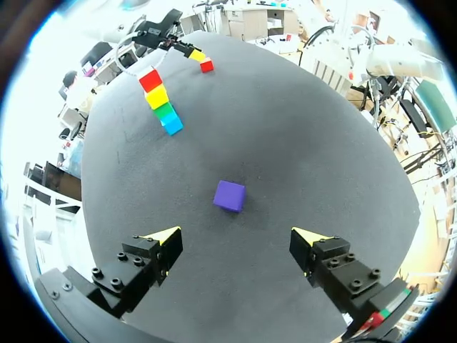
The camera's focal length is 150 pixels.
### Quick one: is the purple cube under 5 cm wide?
Yep.

